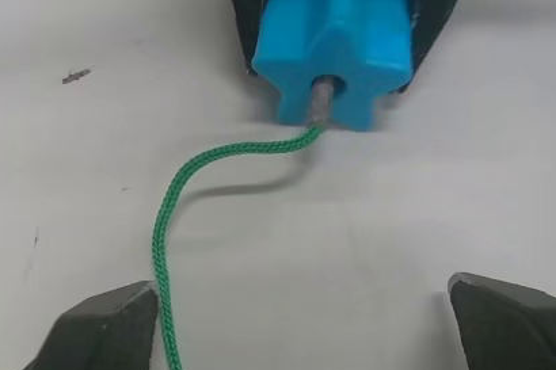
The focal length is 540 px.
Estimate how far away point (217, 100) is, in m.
0.126
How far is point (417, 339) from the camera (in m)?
0.103
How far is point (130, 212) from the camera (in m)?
0.114
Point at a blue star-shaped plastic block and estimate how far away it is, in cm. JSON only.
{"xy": [334, 21], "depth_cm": 9.8}
